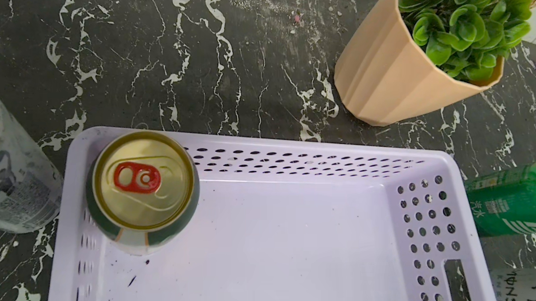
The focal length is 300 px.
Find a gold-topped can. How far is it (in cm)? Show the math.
Location: (143, 182)
Edge pixels: (107, 146), (178, 232)
Apparent span = sqrt((178 - 107)^2 + (232 - 146)^2) = 112 px
Physical span: about 6.0 cm
Distance = focal length * physical span / apparent span = 300 * 6.0 / 112 = 16.1 cm
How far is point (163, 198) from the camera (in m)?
0.167
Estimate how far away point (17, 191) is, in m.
0.166
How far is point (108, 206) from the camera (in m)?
0.159
